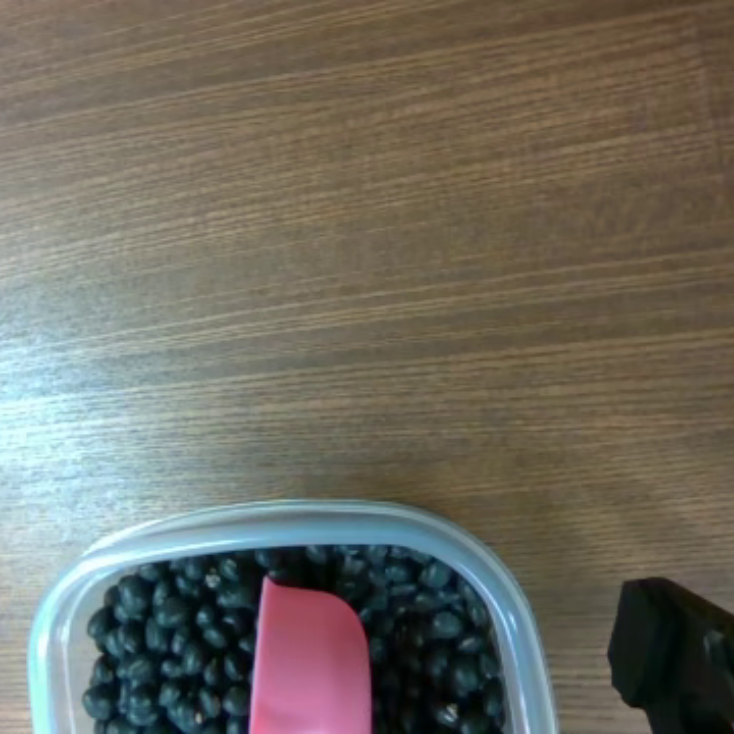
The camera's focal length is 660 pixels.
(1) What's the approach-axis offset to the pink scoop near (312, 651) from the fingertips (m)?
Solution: Approx. 0.070 m.
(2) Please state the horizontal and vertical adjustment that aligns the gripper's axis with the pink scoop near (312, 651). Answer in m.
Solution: You'd move 0.001 m left and 0.086 m down.
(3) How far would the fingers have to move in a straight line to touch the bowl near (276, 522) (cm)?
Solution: It measures 10.5 cm.
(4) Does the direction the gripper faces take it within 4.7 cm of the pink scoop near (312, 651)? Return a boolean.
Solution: False
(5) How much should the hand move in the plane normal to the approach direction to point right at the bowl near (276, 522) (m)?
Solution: It's 0.012 m left and 0.054 m down.
